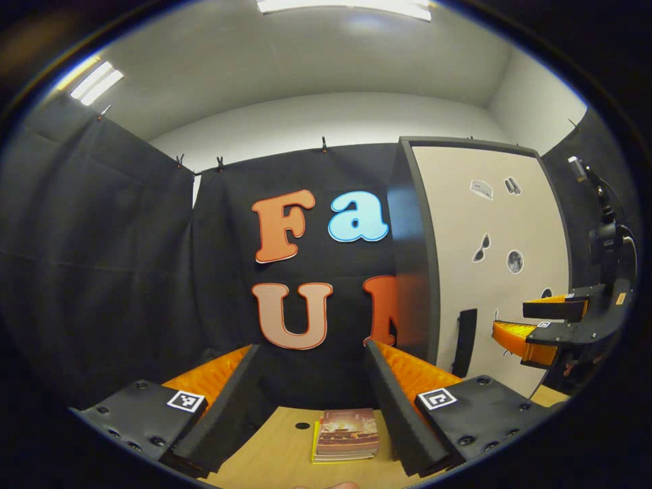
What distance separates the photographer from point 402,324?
55.4cm

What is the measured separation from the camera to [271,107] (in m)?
1.42

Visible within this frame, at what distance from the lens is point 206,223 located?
2.829ft

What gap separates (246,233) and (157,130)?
202.1 cm

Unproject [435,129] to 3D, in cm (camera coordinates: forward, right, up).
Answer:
(128.9, 85.2, 99.5)

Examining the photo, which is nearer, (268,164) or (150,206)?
(150,206)

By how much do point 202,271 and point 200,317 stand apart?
22.9cm

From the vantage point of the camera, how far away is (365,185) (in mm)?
833

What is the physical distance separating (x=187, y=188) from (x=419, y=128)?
1586 mm

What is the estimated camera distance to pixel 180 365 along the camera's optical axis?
562 mm

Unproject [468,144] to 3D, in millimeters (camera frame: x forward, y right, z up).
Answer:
(350, 317, 247)

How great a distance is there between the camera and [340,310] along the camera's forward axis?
725mm

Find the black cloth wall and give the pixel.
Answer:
(96, 272)

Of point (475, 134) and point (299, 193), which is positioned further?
point (475, 134)

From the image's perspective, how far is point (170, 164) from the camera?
75.1cm

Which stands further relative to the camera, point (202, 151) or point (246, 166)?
point (202, 151)

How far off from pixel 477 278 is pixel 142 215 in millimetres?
1002

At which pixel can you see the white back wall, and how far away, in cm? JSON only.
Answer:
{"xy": [313, 119], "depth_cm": 135.9}

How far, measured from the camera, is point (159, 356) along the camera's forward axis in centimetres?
49.5

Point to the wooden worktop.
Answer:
[280,458]
